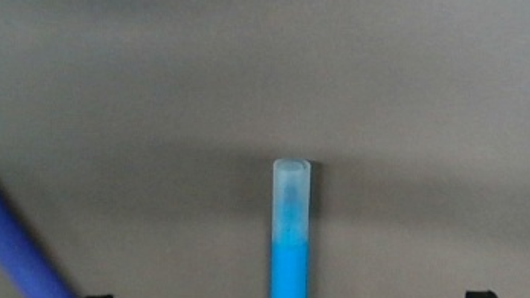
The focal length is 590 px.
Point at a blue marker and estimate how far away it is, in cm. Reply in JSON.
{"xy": [287, 292], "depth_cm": 25.1}
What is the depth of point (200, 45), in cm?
23.7
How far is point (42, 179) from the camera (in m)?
0.261
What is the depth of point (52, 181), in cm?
26.1
